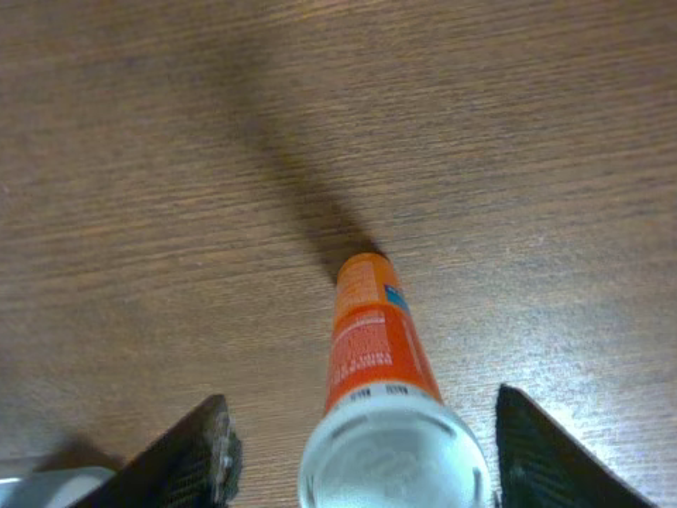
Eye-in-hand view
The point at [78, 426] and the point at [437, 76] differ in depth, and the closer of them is the point at [437, 76].
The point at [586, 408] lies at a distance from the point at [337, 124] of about 186 mm.
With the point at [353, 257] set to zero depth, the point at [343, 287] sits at -32 mm.
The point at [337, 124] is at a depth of 201 mm.
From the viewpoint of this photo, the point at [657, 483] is 237 mm away.
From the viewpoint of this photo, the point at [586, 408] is 228 mm away.
